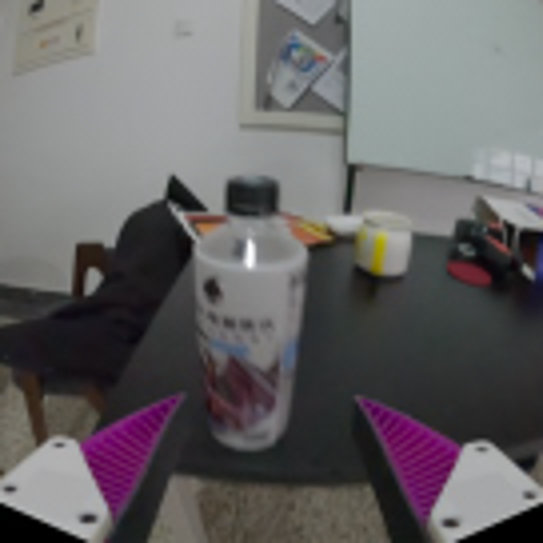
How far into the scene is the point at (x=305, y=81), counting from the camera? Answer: 125.7 centimeters.
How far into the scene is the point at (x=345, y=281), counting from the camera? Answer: 51.3 centimeters.
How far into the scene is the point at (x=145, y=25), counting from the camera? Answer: 117.0 centimeters.
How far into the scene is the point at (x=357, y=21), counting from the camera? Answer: 83.7 centimeters.
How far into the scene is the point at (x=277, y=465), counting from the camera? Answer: 22.7 centimeters.
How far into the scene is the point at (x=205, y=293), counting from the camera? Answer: 18.9 centimeters.
